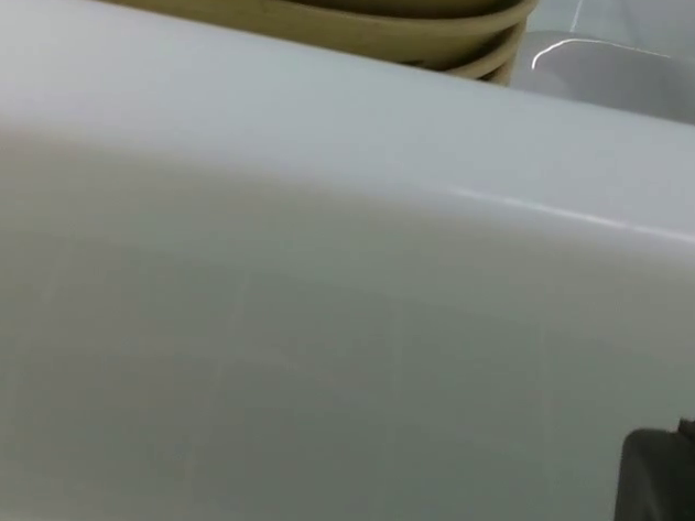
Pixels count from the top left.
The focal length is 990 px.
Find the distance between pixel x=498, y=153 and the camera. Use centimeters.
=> Roughly 13.8 cm.
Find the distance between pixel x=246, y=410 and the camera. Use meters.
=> Roughly 0.171 m.
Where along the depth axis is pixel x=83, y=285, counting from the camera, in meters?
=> Roughly 0.147 m.
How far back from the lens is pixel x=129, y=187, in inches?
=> Roughly 5.1 in.
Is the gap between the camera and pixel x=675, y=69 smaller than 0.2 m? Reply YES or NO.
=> NO.
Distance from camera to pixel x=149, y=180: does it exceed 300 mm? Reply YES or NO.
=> NO.
